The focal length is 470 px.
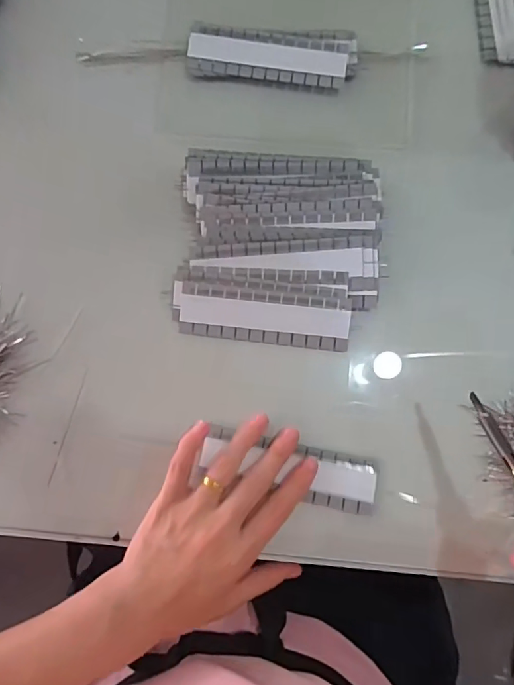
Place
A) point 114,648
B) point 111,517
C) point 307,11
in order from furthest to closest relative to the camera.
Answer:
point 307,11, point 111,517, point 114,648

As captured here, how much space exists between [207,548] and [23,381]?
0.598 ft

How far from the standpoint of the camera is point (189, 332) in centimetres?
35.5

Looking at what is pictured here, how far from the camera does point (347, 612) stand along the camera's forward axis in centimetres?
37.9

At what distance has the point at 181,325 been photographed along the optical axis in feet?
1.162

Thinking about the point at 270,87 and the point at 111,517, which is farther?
the point at 270,87

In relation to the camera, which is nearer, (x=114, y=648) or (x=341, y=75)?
(x=114, y=648)

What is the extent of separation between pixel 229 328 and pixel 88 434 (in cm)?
13.1

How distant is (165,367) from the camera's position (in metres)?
0.357

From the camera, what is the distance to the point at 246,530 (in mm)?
310

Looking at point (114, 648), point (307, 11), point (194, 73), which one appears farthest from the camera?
point (307, 11)

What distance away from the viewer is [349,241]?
0.344 m

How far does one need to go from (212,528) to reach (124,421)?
10.6cm

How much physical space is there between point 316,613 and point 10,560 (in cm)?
98.4

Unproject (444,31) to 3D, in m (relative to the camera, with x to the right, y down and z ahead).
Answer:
(0.155, -0.257, 0.390)

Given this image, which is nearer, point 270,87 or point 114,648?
point 114,648

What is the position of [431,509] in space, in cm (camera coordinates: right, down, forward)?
(12.6, 12.0, 34.0)

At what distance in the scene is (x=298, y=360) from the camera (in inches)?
13.92

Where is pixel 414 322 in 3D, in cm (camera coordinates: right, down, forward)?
(11.7, -1.5, 35.2)

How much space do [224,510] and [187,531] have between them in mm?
27

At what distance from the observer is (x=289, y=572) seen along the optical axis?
0.346 m

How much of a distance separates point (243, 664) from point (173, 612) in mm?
62

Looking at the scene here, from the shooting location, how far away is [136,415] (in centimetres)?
35.5
